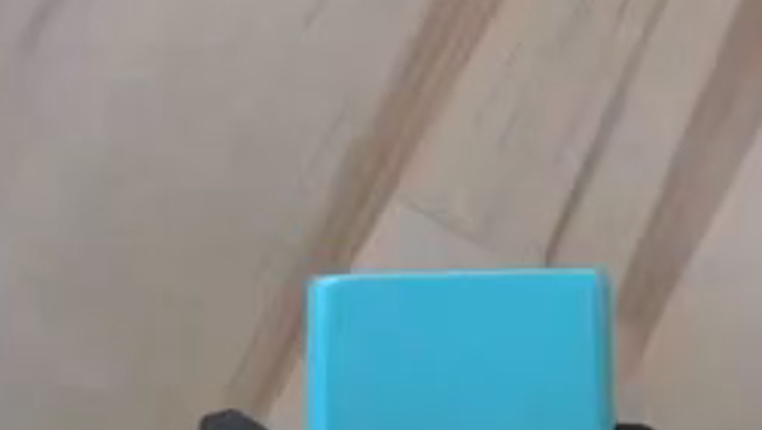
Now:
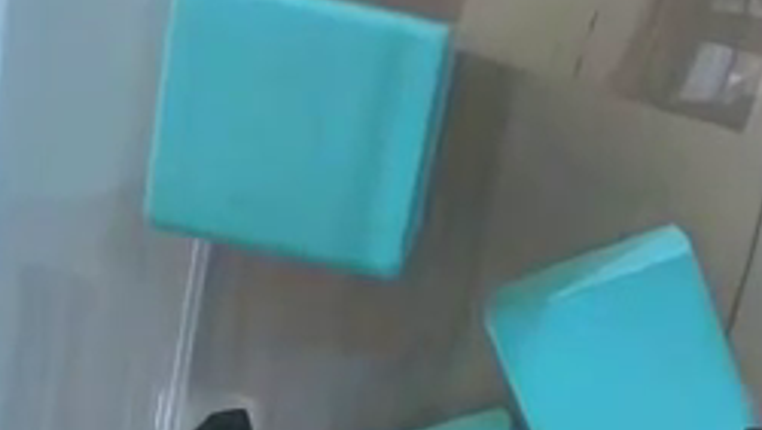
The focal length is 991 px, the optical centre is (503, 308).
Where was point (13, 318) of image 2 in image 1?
out of view
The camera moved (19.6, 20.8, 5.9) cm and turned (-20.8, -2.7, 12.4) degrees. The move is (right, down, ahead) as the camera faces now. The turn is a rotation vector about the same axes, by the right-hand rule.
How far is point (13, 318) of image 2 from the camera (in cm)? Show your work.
Match in image 1: out of view, so can't triangulate
Depth ≈ 14.8 cm
